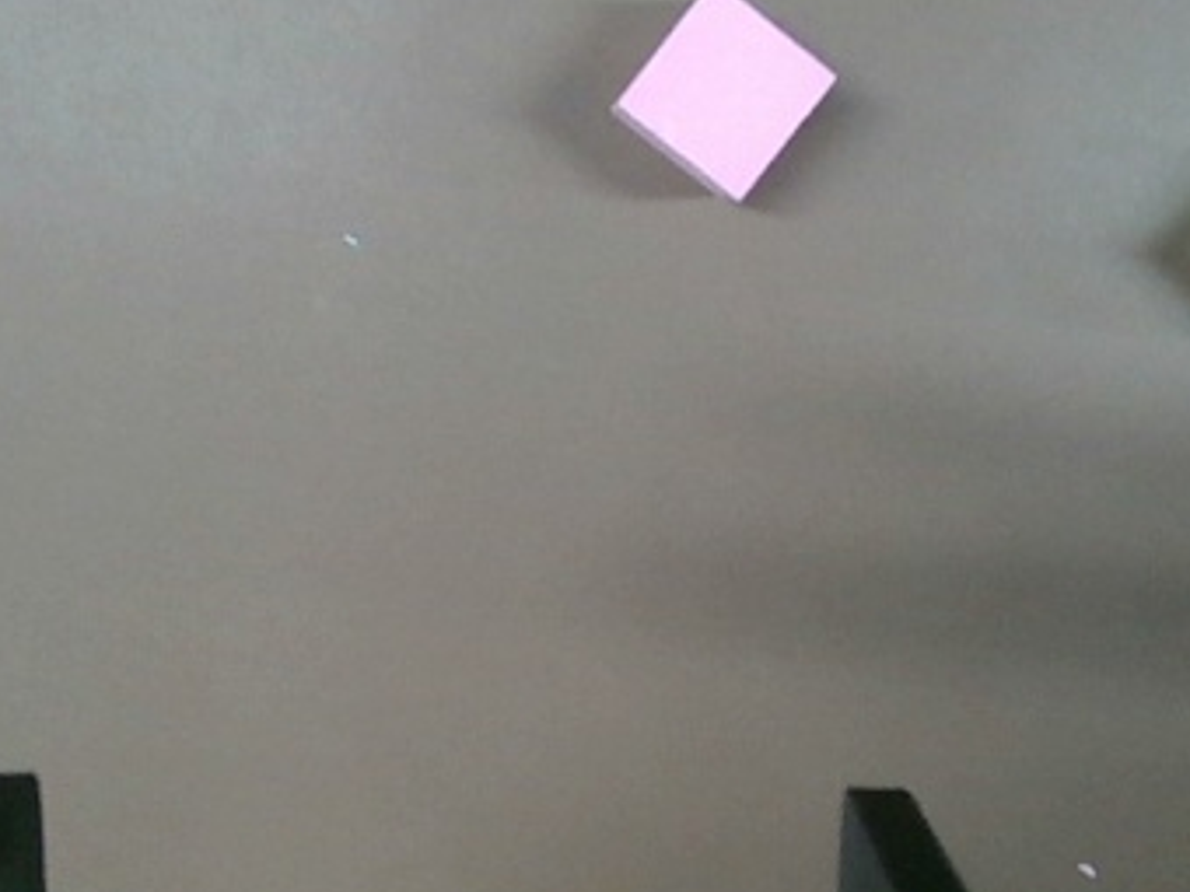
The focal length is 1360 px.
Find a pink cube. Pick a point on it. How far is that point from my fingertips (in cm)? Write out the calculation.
Where the fingertips would meet: pixel (443, 856), depth: about 16.4 cm
Pink cube: pixel (722, 92), depth: about 51.4 cm
Forward = object depth - fingertip depth = 51.4 - 16.4 = 35.0 cm
Right of the fingertips: about 8.4 cm
Down from the fingertips: about -15.7 cm
Total distance = sqrt(forward^2 + right^2 + down^2) = sqrt(35.0^2 + 8.4^2 + (-15.7)^2) = 39.3 cm
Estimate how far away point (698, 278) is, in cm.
58.6
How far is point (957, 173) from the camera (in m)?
0.581
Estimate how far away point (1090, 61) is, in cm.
57.5
